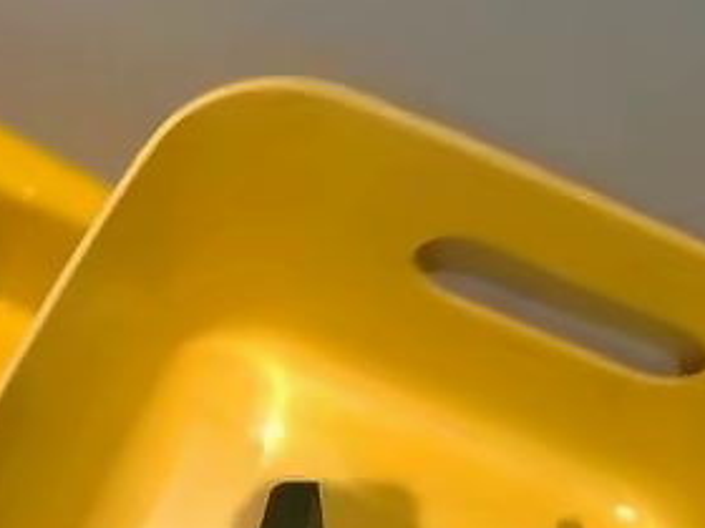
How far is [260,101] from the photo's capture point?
0.21 meters

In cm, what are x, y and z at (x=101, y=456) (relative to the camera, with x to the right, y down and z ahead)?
(-6.5, 5.1, 26.6)

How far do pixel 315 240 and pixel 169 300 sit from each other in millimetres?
45

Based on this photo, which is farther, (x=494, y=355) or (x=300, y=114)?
(x=494, y=355)

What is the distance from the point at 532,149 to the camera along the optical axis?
0.22 meters

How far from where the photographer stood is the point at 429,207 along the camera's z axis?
0.23 meters

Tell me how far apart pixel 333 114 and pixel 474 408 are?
0.12 m

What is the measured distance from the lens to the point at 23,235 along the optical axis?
25.3 cm

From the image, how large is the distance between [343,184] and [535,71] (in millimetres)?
56

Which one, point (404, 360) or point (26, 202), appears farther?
point (404, 360)

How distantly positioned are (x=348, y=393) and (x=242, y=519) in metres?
0.05

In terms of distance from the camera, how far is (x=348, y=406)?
0.30 m

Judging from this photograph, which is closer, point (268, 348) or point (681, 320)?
point (681, 320)

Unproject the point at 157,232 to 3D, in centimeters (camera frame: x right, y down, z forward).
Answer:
(-4.2, -0.7, 22.4)

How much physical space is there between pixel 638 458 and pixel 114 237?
17.8 cm

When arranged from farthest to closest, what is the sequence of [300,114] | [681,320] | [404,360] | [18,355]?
1. [404,360]
2. [681,320]
3. [300,114]
4. [18,355]

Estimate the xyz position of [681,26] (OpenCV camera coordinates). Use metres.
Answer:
(0.058, -0.042, 0.171)

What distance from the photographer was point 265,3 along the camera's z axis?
211 millimetres

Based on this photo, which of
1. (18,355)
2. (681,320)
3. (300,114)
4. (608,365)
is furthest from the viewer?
(608,365)

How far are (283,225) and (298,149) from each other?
0.103 feet

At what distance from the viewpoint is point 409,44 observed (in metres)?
0.20

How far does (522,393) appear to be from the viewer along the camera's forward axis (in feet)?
0.94

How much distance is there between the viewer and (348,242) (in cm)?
25.0
